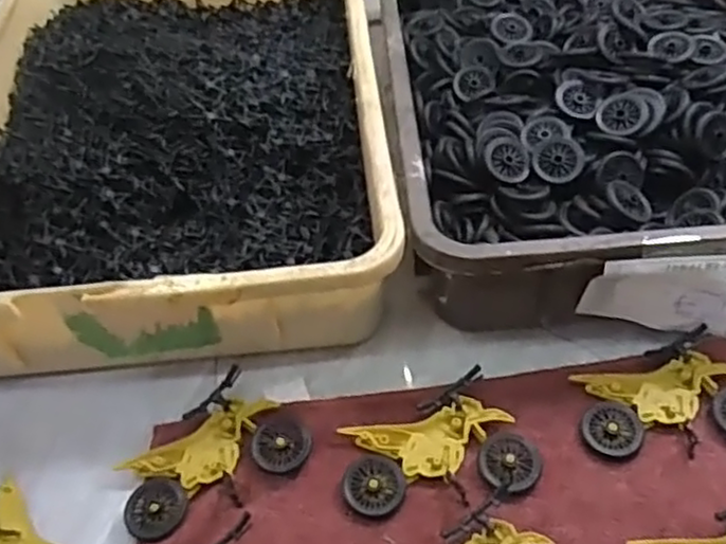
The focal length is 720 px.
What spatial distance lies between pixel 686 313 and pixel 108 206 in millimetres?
445

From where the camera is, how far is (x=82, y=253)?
0.57m

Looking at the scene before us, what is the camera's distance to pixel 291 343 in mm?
507

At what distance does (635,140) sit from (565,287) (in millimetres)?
142

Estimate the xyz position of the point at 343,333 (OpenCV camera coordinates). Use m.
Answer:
(-0.014, 0.043, 0.501)

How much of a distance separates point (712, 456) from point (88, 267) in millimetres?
459

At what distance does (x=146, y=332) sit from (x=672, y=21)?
51.8 cm

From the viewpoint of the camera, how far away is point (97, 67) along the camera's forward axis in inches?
26.14

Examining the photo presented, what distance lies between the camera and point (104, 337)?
19.65 inches

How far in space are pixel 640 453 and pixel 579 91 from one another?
284 millimetres

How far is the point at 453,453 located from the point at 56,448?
267 millimetres

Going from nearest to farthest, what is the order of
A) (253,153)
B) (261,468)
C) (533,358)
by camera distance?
(261,468), (533,358), (253,153)

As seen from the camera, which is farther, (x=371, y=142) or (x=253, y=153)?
(x=253, y=153)

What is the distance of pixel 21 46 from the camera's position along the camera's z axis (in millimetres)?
713

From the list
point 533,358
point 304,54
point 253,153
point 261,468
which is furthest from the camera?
point 304,54

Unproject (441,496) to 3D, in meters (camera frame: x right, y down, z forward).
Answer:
(0.048, 0.136, 0.438)

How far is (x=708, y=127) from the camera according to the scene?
54.8 centimetres

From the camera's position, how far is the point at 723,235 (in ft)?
1.48

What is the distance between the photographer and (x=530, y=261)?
44.6 centimetres

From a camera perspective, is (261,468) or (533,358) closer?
(261,468)

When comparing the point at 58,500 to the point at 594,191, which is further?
the point at 594,191

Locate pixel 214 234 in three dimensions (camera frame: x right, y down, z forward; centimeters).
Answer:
(-12.1, -3.1, 58.8)

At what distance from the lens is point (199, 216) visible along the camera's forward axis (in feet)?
1.96
